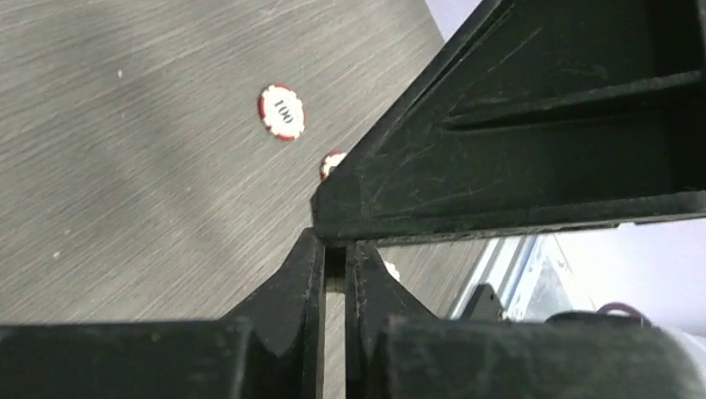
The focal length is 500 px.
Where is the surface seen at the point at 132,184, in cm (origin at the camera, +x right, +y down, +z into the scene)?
(-11.7, -0.8, 26.4)

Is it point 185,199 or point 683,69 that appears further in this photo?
point 185,199

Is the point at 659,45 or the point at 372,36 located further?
the point at 372,36

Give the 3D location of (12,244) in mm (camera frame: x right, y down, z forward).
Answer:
(-150, 20, 218)

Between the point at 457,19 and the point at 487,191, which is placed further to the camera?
the point at 457,19

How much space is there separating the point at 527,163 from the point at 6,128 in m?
0.229

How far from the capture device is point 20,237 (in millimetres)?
221

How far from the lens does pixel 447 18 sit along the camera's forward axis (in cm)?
56.4

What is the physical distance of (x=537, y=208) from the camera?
10.3 centimetres

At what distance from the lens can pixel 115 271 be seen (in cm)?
24.9

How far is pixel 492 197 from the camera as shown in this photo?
110 mm

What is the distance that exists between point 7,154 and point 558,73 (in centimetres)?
23.2

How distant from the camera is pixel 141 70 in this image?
280mm

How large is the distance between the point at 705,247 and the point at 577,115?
603 mm

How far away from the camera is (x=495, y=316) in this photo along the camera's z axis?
1.608 feet

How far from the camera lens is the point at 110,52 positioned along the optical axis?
0.268 meters

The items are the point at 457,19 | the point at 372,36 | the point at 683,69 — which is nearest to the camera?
the point at 683,69

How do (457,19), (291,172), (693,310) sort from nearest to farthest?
(291,172) < (457,19) < (693,310)

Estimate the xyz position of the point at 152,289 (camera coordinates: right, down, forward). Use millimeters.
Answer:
(-104, 46, 261)

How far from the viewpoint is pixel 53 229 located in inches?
9.10

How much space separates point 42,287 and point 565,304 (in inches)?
23.24

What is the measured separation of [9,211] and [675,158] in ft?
0.813

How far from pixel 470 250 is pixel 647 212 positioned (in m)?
0.418
